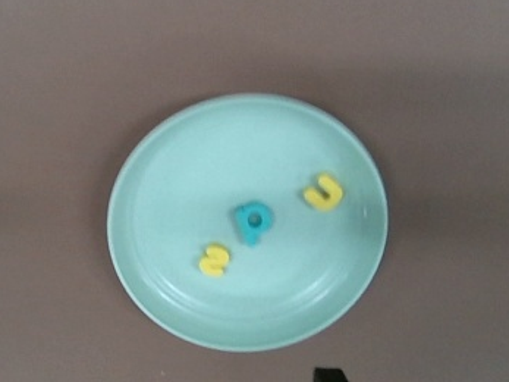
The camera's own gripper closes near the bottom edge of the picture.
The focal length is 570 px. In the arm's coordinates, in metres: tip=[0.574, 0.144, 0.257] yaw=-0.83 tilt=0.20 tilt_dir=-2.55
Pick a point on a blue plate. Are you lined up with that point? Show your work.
Blue plate: pixel (225, 155)
Spot straight below the gripper: (179, 150)
Offset right in the picture ≈ 0.031 m
Offset up in the picture ≈ -0.004 m
Picture right, in the arm's axes = (cos(yaw), sin(yaw)) = (cos(-0.83), sin(-0.83)) = (0.675, -0.738)
Picture up, in the arm's axes = (-sin(yaw), cos(yaw)) = (0.738, 0.675)
Move = offset right · picture right + offset up · picture up = 0.031 · (0.675, -0.738) + (-0.004) · (0.738, 0.675) = (0.018, -0.026) m
Goal = tip + move = (0.574, 0.144) + (0.018, -0.026) = (0.592, 0.118) m
Length of the move = √(0.018² + (-0.026)²) = 0.032 m
Lined up (within 0.02 m)? 0.032 ≥ 0.02, so no
